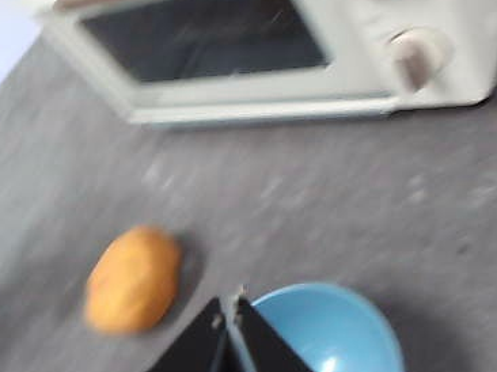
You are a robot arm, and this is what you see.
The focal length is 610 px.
**Question:** Give the up/down error between the gripper's forward axis and the bowl at pixel x=340, y=346, measured in the wrist camera view. (in centimeters)
**Answer:** Down 15.0 cm.

**Question:** Give the along-axis distance from the fingertip plane to the potato at pixel x=133, y=280. (in centimeters)
**Answer:** ~28.8 cm.

**Question:** What distance along the pointing axis separates the jaws from the bowl at pixel x=340, y=346 in centimeters?
**Answer:** ~20.0 cm.

**Question:** Checking alignment with the bowl at pixel x=340, y=346: does the arm go left or right?
**Answer:** Right.

